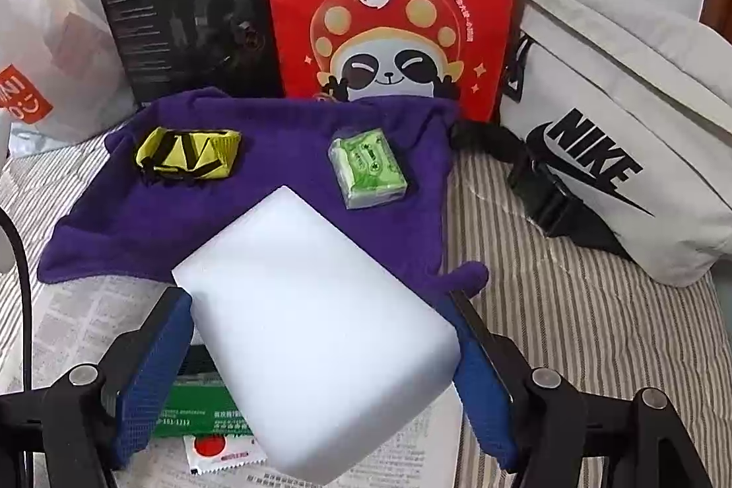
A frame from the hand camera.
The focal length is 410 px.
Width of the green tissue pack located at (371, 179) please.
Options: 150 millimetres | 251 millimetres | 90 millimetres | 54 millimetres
54 millimetres
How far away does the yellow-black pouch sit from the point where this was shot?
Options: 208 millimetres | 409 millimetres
409 millimetres
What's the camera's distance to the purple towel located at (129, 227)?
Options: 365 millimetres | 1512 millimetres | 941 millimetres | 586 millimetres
365 millimetres
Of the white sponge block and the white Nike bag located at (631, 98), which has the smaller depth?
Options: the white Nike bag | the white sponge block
the white sponge block
